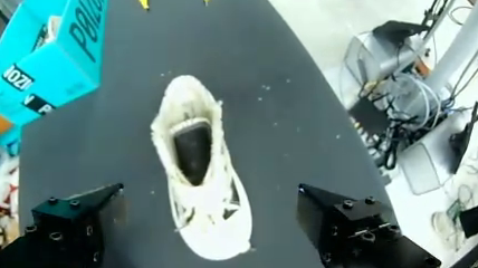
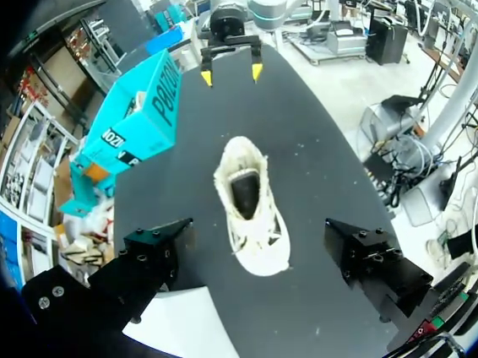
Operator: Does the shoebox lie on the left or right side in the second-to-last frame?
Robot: left
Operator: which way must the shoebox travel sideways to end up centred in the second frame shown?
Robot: right
